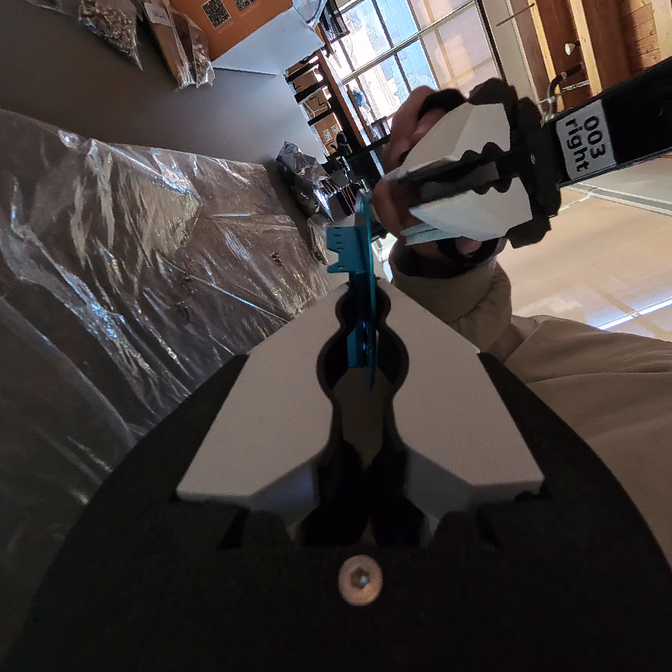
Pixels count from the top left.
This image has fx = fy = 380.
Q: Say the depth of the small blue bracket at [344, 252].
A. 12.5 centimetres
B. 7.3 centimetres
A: A.
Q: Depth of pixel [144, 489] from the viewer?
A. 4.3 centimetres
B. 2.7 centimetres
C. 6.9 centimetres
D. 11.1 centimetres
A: C.
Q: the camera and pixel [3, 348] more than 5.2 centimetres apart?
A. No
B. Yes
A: B.
